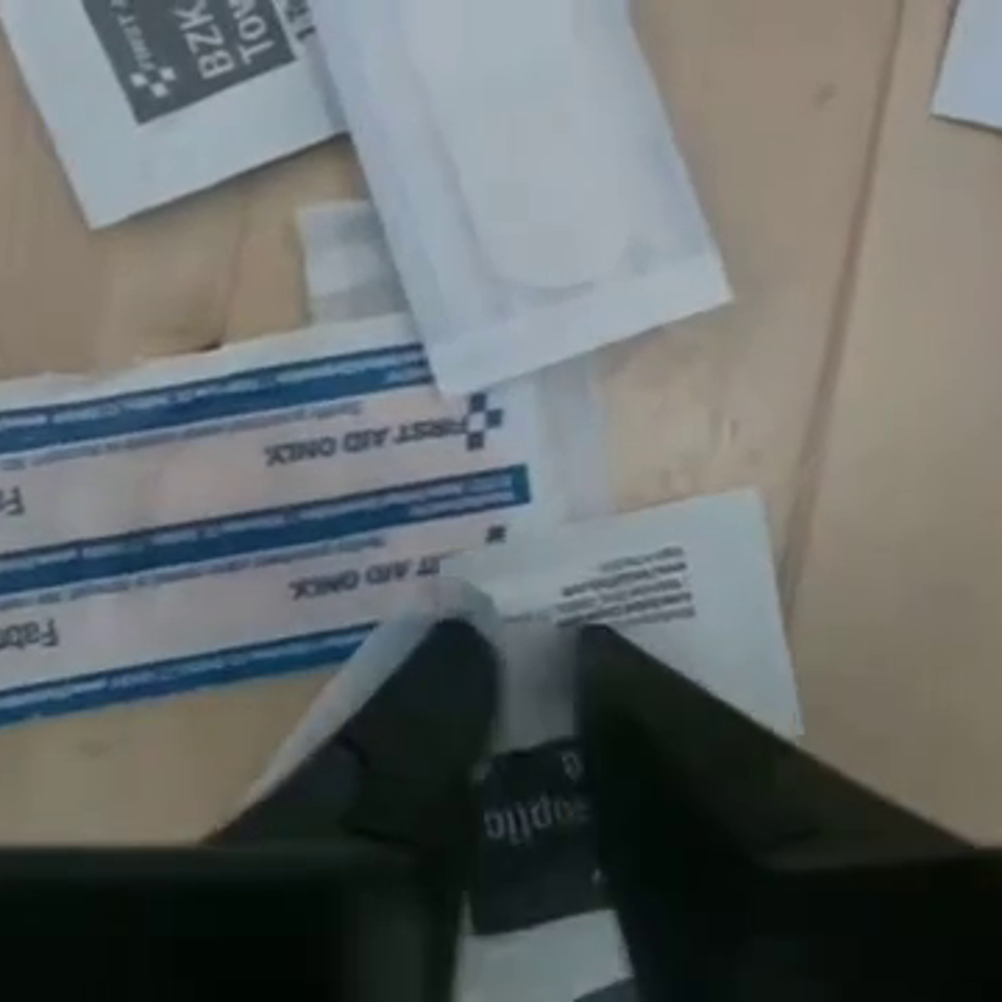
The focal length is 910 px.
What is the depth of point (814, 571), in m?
0.105
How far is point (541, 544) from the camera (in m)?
0.102
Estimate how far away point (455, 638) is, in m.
0.099
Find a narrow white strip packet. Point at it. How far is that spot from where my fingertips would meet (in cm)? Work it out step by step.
Where the fingertips would meet: at (529, 658), depth ≈ 10.9 cm
Narrow white strip packet: at (555, 249), depth ≈ 10.0 cm
Ahead = object depth - fingertip depth = 10.0 - 10.9 = -0.9 cm
Right of the fingertips ≈ 0.2 cm
Down from the fingertips ≈ -4.7 cm
Total distance = √(ahead² + right² + down²) = √((-0.9)² + 0.2² + (-4.7)²) = 4.8 cm
